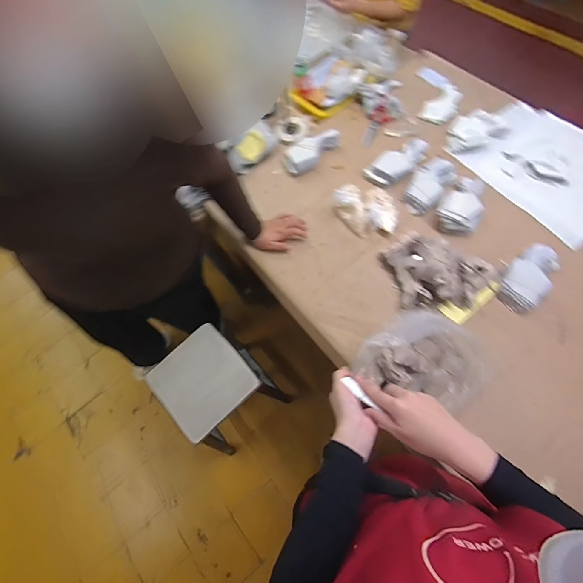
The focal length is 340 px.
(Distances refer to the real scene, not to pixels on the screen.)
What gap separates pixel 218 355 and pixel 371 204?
25.03 inches

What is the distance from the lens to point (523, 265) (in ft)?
2.575

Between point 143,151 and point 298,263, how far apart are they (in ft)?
1.448

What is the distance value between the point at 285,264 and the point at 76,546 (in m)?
1.338

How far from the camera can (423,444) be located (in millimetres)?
437

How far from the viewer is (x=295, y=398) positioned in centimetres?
142.7

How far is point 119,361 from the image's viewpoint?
5.178 feet

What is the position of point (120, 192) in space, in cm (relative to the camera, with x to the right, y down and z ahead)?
(-37.1, -21.5, 73.2)

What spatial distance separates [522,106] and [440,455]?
3.602ft

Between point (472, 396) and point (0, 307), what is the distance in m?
2.162

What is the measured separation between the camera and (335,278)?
874mm

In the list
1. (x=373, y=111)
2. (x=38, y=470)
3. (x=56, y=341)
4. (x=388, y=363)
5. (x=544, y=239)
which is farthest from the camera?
(x=56, y=341)

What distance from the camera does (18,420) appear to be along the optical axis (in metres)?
1.444

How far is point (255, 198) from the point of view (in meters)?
0.976

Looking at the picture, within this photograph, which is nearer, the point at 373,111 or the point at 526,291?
the point at 526,291

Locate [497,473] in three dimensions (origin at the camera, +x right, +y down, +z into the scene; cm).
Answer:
(24.5, 21.6, 40.0)

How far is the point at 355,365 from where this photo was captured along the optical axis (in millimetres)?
731

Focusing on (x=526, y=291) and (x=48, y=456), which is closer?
(x=526, y=291)

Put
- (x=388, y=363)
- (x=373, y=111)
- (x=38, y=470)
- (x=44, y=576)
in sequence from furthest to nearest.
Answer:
(x=38, y=470) → (x=44, y=576) → (x=373, y=111) → (x=388, y=363)

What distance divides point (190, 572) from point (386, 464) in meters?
1.152

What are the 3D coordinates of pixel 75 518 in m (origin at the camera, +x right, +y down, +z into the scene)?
(-0.830, 0.869, 1.292)

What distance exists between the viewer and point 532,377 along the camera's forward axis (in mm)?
737
